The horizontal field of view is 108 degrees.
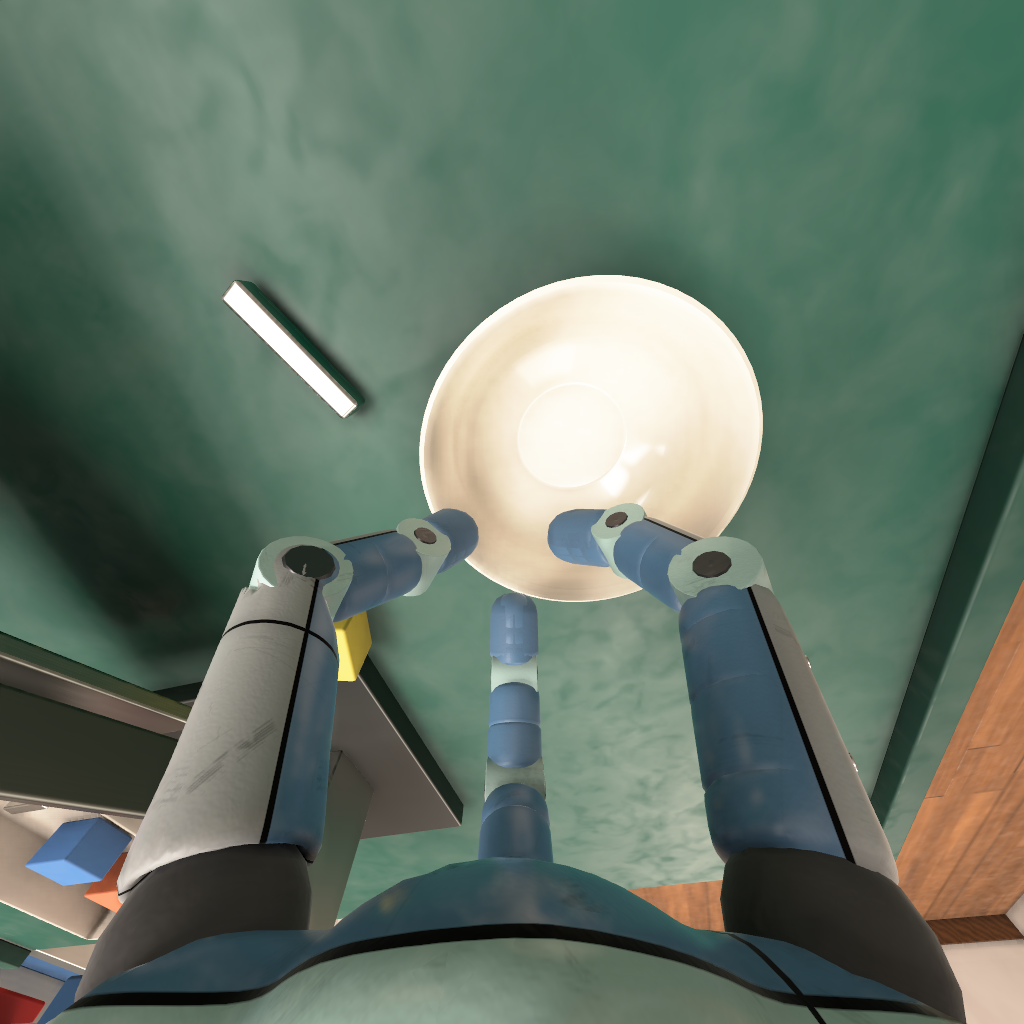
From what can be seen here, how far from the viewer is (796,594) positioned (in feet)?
0.777

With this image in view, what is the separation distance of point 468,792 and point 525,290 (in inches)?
16.13

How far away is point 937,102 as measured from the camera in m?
0.133

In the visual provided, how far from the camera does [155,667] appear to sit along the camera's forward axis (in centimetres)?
27.1

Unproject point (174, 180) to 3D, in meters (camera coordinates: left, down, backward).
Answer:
(0.132, -0.129, -0.144)

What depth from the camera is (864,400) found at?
0.181 metres

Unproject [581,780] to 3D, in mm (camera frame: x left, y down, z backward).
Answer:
(-64, 246, -338)

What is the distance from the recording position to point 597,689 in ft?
0.918

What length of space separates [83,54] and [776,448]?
0.320m

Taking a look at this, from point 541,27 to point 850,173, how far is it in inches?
4.96

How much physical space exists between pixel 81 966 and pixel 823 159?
1.286 m

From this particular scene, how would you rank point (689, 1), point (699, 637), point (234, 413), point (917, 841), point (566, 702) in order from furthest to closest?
point (917, 841)
point (566, 702)
point (234, 413)
point (689, 1)
point (699, 637)

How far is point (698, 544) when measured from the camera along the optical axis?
0.267 feet

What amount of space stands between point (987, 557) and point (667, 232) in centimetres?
24.7

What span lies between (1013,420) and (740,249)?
0.528 ft

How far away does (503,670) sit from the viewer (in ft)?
0.427

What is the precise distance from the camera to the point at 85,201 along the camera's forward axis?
0.147m

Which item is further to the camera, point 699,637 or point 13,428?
point 13,428

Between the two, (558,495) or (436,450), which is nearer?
(436,450)

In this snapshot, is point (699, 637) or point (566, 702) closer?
point (699, 637)

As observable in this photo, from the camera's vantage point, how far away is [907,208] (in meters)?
0.147

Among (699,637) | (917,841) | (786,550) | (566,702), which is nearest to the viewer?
(699,637)

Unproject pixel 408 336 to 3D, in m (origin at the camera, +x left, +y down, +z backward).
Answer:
(0.047, -0.080, -0.169)
